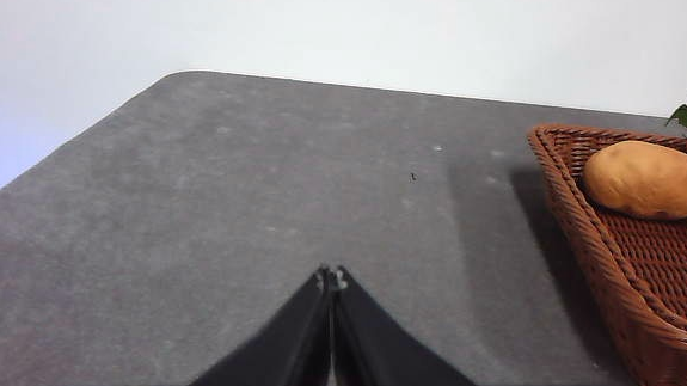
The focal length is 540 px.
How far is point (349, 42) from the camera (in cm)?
73.4
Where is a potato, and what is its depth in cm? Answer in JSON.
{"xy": [639, 179], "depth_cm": 43.2}
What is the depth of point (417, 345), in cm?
9.2
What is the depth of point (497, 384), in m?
0.299
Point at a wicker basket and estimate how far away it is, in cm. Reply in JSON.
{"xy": [652, 308], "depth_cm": 26.8}
